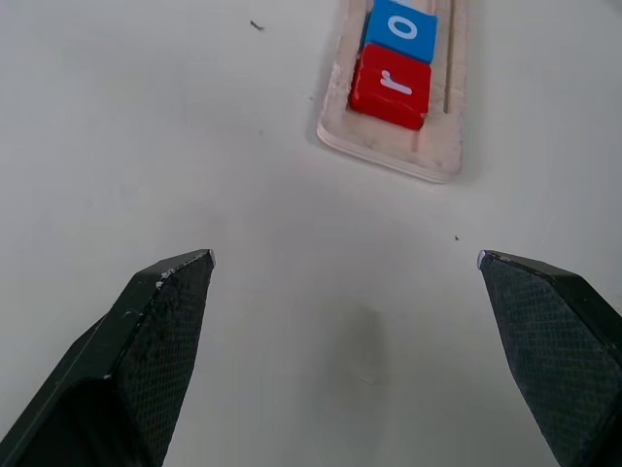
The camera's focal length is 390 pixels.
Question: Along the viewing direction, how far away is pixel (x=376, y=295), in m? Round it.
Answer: 0.13 metres

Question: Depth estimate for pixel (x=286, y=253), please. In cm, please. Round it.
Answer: 12 centimetres

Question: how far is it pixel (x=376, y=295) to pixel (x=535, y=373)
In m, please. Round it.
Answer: 0.06 metres

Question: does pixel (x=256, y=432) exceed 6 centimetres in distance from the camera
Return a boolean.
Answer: true

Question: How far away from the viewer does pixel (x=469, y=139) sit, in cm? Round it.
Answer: 16 centimetres

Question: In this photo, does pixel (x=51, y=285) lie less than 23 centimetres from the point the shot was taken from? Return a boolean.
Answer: true

